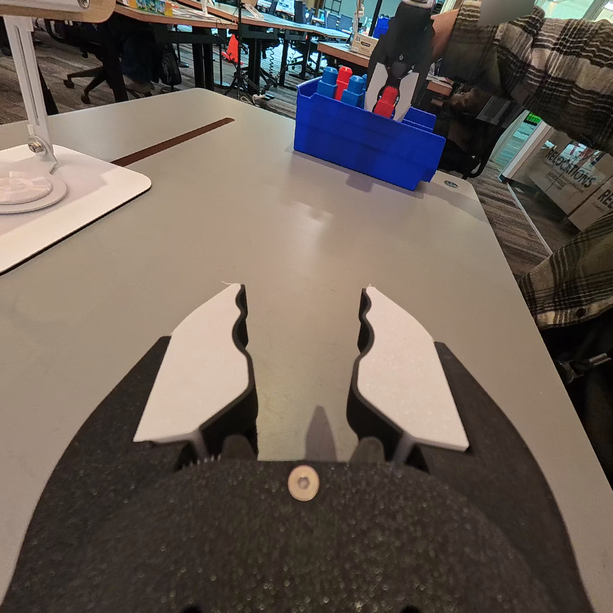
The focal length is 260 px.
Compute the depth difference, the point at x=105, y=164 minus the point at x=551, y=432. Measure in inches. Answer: 4.5
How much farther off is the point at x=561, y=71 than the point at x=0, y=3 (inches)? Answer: 8.1
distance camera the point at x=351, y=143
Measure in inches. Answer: 19.4
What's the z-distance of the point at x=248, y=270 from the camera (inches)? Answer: 10.8
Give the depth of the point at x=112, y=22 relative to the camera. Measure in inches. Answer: 65.4
